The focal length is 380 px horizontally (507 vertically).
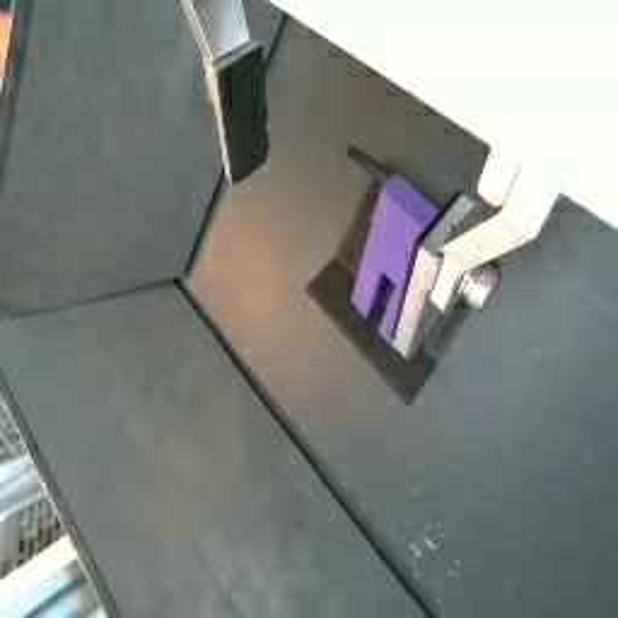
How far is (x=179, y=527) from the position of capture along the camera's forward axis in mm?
370

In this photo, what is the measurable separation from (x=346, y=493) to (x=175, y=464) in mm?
180

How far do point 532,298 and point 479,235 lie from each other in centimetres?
24.0

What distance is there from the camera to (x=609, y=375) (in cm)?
27.2

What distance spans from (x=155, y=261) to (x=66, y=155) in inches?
4.85

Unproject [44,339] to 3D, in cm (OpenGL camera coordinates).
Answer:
(-30.9, -2.7, -44.7)

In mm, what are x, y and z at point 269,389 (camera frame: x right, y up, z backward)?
(-37, -68, -424)

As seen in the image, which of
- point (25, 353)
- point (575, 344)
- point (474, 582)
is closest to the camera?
point (575, 344)

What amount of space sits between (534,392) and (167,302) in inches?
15.51

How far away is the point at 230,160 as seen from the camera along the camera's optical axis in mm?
154

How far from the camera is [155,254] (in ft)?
1.49

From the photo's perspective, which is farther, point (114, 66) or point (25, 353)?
point (25, 353)

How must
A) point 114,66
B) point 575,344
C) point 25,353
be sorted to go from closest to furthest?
point 575,344 < point 114,66 < point 25,353

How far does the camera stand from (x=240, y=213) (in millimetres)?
425

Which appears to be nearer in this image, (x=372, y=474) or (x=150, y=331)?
(x=372, y=474)

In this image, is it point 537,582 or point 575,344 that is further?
point 537,582

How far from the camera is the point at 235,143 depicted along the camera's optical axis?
6.00 inches

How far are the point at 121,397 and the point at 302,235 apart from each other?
243 millimetres

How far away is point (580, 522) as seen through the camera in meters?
0.29

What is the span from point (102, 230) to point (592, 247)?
1.550 feet

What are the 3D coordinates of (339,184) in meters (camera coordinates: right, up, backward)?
(0.036, 0.090, -0.364)

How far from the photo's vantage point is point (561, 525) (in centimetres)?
29.4

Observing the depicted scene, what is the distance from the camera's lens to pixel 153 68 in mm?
375
